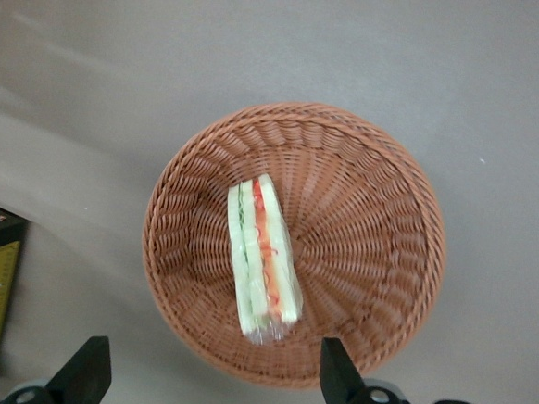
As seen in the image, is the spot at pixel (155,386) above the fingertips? no
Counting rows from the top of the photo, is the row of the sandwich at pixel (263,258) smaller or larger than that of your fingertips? smaller
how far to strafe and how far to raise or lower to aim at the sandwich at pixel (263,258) right: 1.1 in and up: 0.0 in
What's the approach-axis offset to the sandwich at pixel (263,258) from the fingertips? 5.9 in
